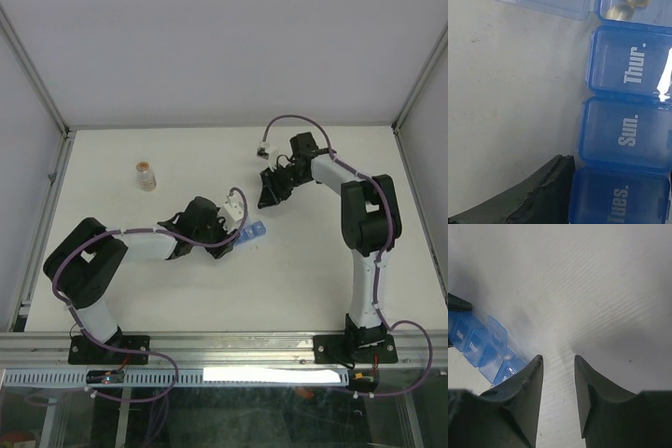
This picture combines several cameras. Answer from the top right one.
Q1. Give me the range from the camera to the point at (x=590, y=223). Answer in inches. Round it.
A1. 5 inches

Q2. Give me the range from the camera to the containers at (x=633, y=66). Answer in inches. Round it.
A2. 5 inches

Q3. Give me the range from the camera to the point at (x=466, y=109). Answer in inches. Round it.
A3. 7 inches

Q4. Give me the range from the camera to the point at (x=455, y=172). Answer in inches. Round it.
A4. 7 inches

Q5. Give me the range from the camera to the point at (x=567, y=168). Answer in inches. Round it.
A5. 5 inches

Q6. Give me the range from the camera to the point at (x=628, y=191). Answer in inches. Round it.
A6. 5 inches

